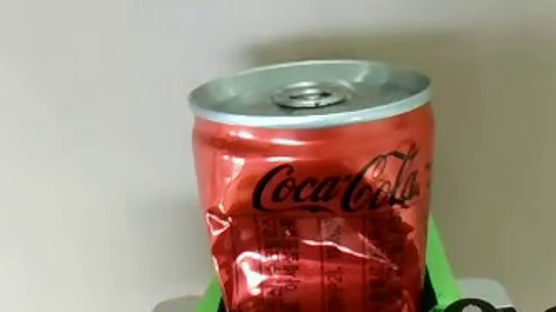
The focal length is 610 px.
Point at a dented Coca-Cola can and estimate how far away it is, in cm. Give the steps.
Location: (309, 254)
Opposite edges: (214, 264), (426, 251)
Size in pixels = √((426 − 214)² + (264 − 251)²) = 212 px
Real size ≈ 4.2 cm
Depth = focal length × real size ÷ size in pixels = 610 × 4.2 ÷ 212 = 12.1 cm
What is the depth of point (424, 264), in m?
0.120
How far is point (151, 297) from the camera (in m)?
0.170
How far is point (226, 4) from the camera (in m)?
0.146
